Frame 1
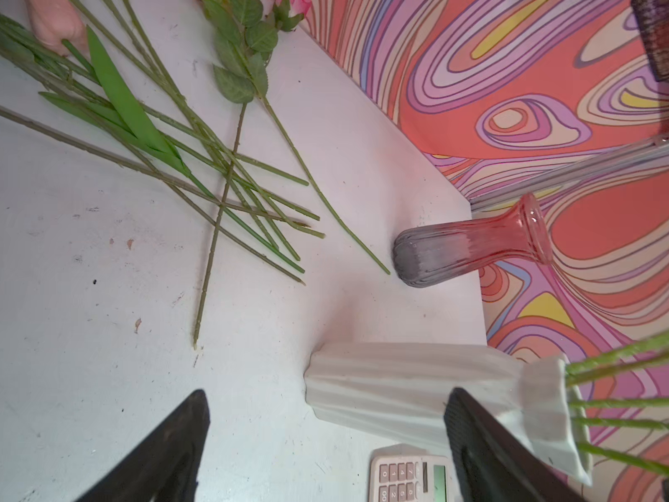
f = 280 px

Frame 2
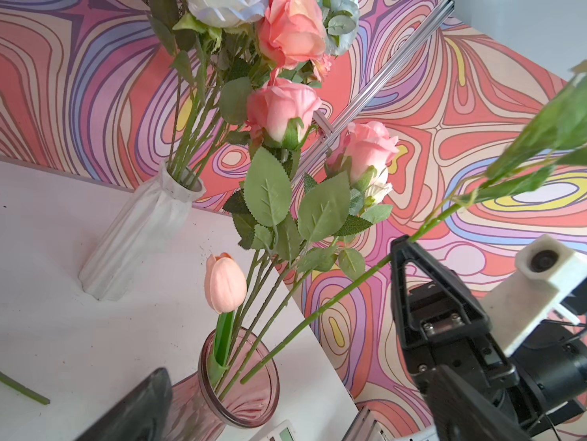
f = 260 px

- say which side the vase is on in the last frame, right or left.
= left
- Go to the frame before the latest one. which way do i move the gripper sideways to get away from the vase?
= left
